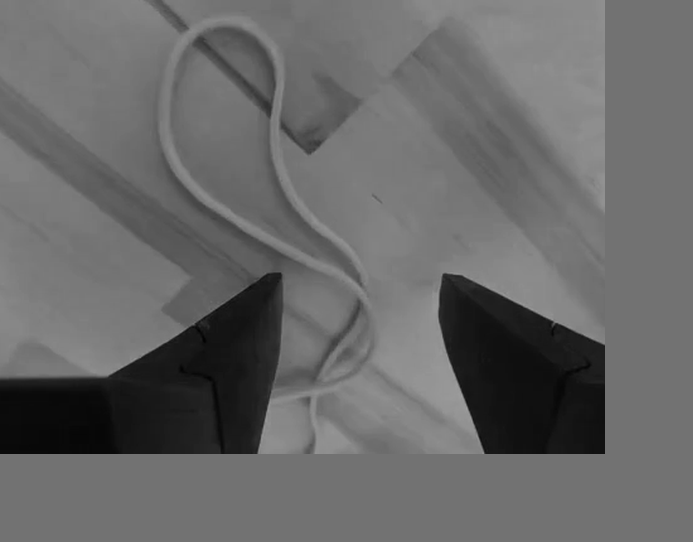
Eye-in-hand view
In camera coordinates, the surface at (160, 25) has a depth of 87 millimeters.
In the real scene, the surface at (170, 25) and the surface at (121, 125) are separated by 24 millimeters, point to point.
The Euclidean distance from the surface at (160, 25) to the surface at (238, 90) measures 20 millimeters.
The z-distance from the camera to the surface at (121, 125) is 94 millimeters.
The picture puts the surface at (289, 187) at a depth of 99 millimeters.
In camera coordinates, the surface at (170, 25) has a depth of 87 millimeters.
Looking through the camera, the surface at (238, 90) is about 91 millimeters away.
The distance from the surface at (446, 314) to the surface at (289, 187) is 50 millimeters.
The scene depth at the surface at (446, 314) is 99 millimeters.
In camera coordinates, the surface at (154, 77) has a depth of 91 millimeters.
